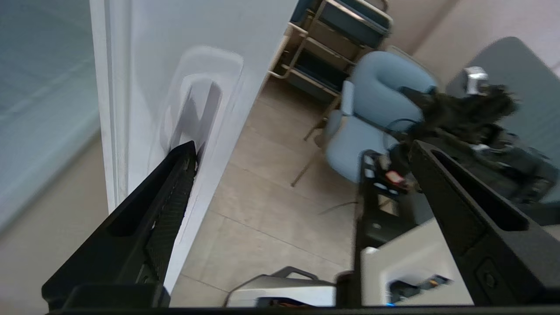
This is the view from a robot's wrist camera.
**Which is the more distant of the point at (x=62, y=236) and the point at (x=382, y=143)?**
Farther: the point at (x=382, y=143)

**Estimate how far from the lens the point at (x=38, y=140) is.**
Approximately 1.1 feet.

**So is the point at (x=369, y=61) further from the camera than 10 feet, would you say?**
No

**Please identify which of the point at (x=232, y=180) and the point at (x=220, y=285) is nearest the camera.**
That's the point at (x=220, y=285).

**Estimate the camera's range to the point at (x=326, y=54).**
7.0 feet or so.

